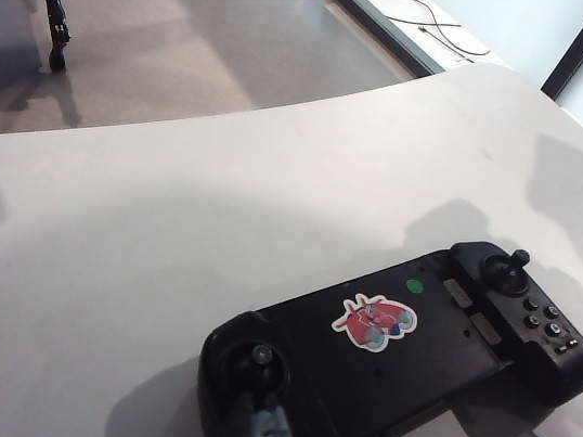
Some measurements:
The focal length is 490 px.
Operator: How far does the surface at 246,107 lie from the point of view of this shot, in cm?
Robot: That's 164.1 centimeters.
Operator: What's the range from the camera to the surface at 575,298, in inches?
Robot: The depth is 14.3 inches.
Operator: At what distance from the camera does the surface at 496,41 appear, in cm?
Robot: The camera is 166.3 centimeters from the surface at 496,41.
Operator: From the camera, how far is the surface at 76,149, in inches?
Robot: Roughly 13.6 inches.
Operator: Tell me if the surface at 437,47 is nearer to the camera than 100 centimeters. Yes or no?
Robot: no
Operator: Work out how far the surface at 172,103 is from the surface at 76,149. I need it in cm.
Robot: My estimate is 128.8 centimeters.
